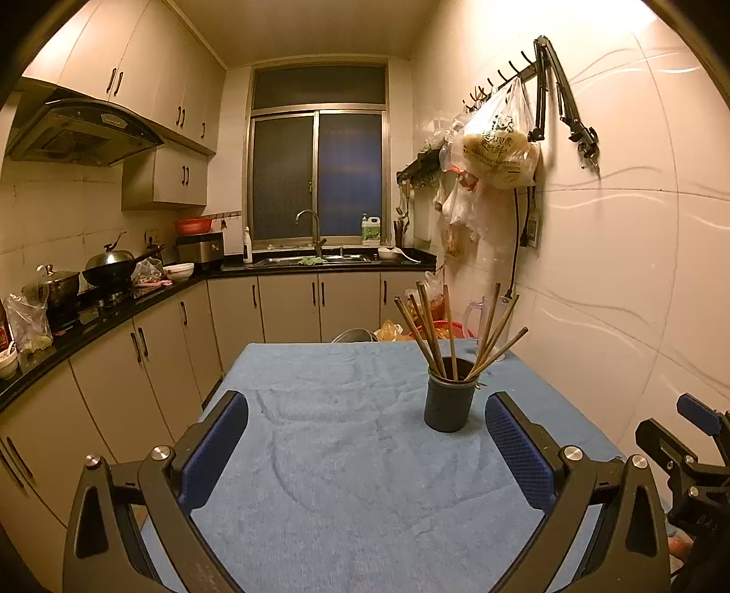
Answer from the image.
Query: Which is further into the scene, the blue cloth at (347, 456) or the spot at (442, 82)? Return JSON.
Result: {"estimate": "spot at (442, 82)"}
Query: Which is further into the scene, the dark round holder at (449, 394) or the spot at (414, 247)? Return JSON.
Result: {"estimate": "spot at (414, 247)"}
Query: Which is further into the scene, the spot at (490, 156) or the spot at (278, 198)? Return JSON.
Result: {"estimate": "spot at (278, 198)"}
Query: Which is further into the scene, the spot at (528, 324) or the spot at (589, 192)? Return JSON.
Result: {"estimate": "spot at (528, 324)"}
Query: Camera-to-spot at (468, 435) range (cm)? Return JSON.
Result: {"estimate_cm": 39.1}
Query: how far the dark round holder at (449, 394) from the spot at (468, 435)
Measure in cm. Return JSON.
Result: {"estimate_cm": 8.7}
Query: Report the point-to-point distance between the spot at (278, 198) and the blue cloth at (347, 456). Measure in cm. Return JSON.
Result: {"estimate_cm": 211.5}
